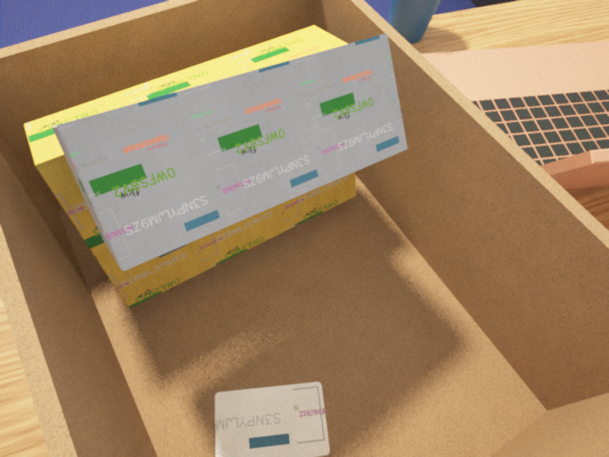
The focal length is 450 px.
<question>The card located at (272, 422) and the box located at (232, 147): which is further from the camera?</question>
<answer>The card</answer>
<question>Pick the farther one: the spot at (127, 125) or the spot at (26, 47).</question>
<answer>The spot at (26, 47)</answer>
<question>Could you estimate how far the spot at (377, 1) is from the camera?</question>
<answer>1950 millimetres</answer>
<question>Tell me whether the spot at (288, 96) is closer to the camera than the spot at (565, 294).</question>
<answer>Yes</answer>
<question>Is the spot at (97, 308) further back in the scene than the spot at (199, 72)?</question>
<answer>Yes</answer>
